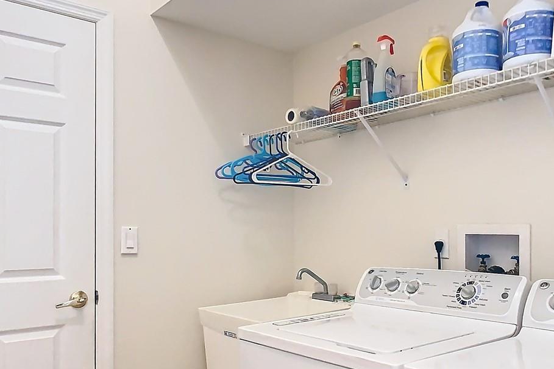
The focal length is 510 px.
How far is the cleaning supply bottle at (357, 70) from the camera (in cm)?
190.6
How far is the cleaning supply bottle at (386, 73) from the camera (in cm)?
183.1
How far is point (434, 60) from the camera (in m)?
1.654
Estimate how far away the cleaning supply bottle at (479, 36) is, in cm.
146.3
